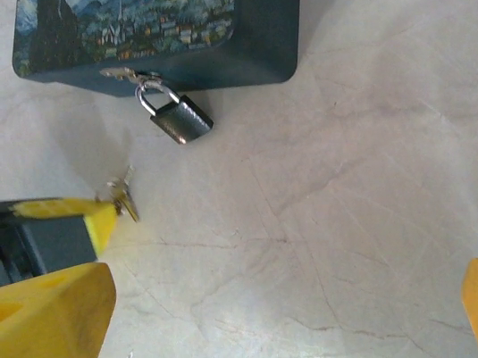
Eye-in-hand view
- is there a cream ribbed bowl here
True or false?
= false
- The small grey padlock seen at x=180, y=120 closer than 38 cm to the fingertips? True or false? If it isn't there, say 'not visible'.
= true
